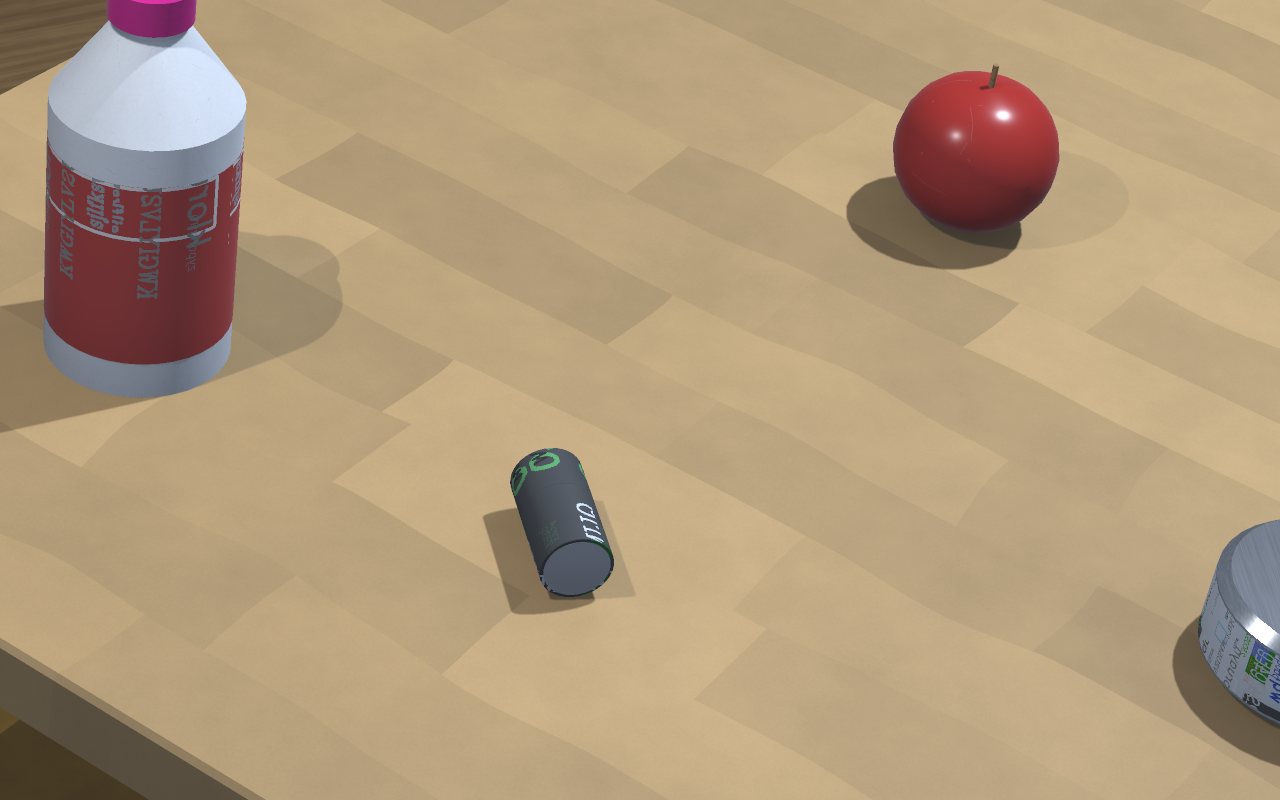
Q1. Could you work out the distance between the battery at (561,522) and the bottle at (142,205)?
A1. 181 mm

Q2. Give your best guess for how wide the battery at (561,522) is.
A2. 25 mm

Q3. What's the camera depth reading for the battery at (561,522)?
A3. 1016 mm

